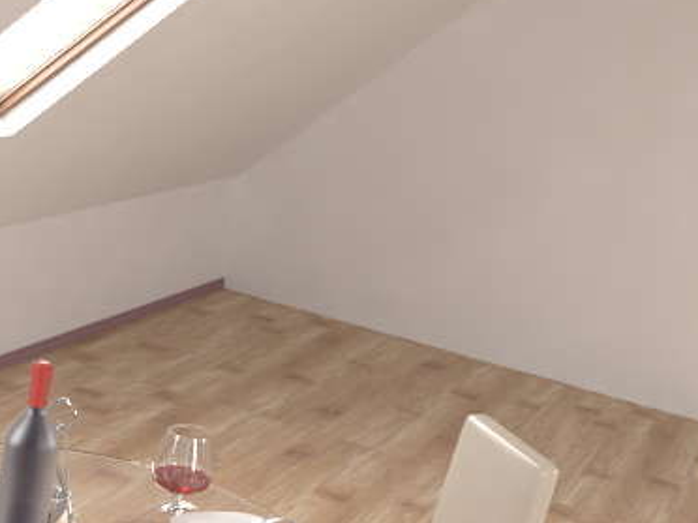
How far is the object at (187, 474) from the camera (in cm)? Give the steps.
Edges: (182, 424), (182, 511)
True size ~ 19.3 cm
Size in pixels = 511 - 424 = 87 px
Focal length ~ 1660 px
Distance from the camera = focal length * true size / size in pixels = 1660 * 19.3 / 87 = 368.3 cm
